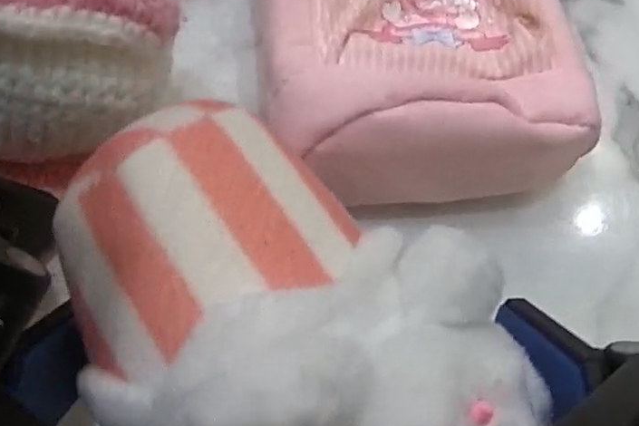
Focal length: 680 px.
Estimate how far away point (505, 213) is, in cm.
21.4
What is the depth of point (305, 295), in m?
0.101
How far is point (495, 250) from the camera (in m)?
0.207
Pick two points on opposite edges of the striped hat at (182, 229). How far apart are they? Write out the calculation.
Actual size ≈ 4.7 cm
Edges: (70, 288), (303, 167)
Size in the image = √((303 − 70)² + (288 − 167)²) = 263 px
